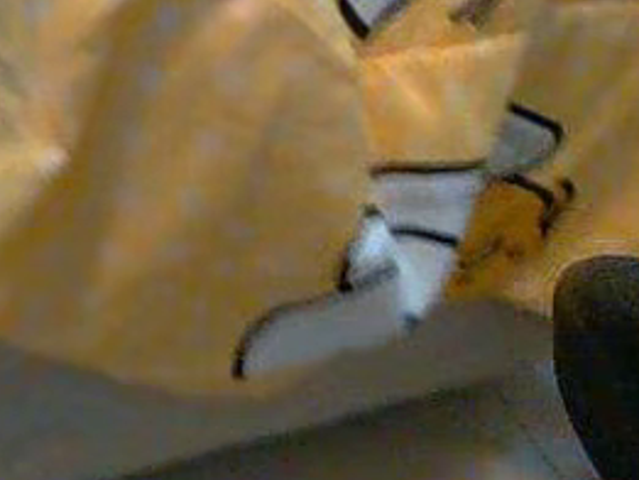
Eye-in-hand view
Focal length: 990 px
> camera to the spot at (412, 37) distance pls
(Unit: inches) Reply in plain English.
The depth is 17.6 inches.
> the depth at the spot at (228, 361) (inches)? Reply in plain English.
I'd estimate 18.9 inches.
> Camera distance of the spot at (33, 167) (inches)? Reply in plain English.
Depth: 13.3 inches.
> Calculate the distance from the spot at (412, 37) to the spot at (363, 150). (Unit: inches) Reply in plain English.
Somewhere around 3.3 inches.
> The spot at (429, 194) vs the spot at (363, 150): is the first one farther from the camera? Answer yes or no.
yes
